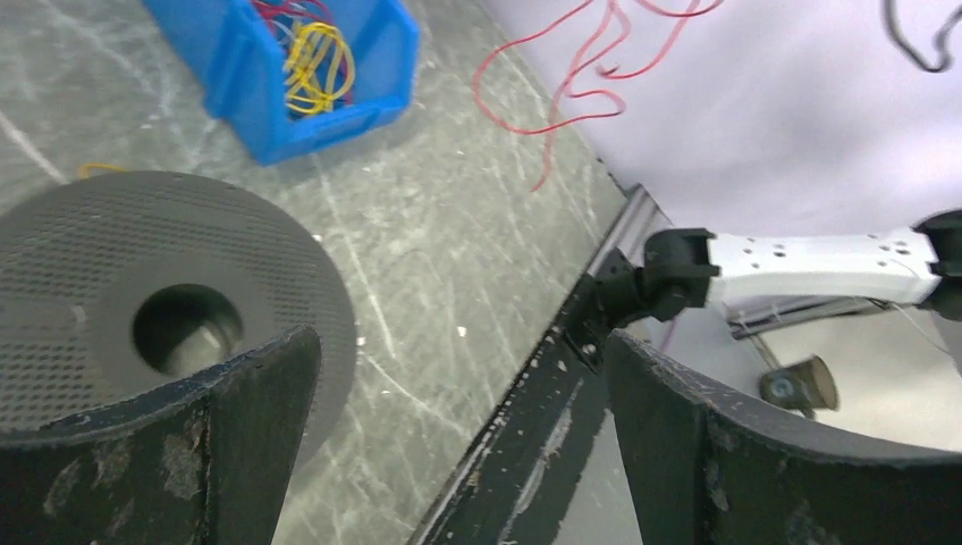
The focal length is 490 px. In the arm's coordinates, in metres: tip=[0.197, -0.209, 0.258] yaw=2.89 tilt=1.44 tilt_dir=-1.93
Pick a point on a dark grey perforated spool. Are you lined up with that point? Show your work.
Dark grey perforated spool: at (125, 235)
Going straight down, the gripper lands at: (237, 447)
Gap right in the picture ≈ -0.099 m
Gap up in the picture ≈ 0.090 m
Picture right, in the arm's axes = (cos(yaw), sin(yaw)) = (cos(2.89), sin(2.89)) = (-0.969, 0.249)
Picture up, in the arm's axes = (-sin(yaw), cos(yaw)) = (-0.249, -0.969)
Move = gap right × picture right + gap up × picture up = -0.099 × (-0.969, 0.249) + 0.090 × (-0.249, -0.969) = (0.074, -0.112) m
Goal = tip + move = (0.197, -0.209) + (0.074, -0.112) = (0.271, -0.321) m
Distance to move = √(0.074² + (-0.112)²) = 0.134 m
Lined up (within 0.02 m)? 0.134 ≥ 0.02, so no
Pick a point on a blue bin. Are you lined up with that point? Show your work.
Blue bin: at (218, 34)
Going straight down, the gripper lands at: (237, 447)
Gap right in the picture ≈ -0.095 m
Gap up in the picture ≈ 0.247 m
Picture right, in the arm's axes = (cos(yaw), sin(yaw)) = (cos(2.89), sin(2.89)) = (-0.969, 0.249)
Picture up, in the arm's axes = (-sin(yaw), cos(yaw)) = (-0.249, -0.969)
Move = gap right × picture right + gap up × picture up = -0.095 × (-0.969, 0.249) + 0.247 × (-0.249, -0.969) = (0.031, -0.263) m
Goal = tip + move = (0.197, -0.209) + (0.031, -0.263) = (0.228, -0.472) m
Distance to move = √(0.031² + (-0.263)²) = 0.265 m
Lined up (within 0.02 m)? 0.265 ≥ 0.02, so no
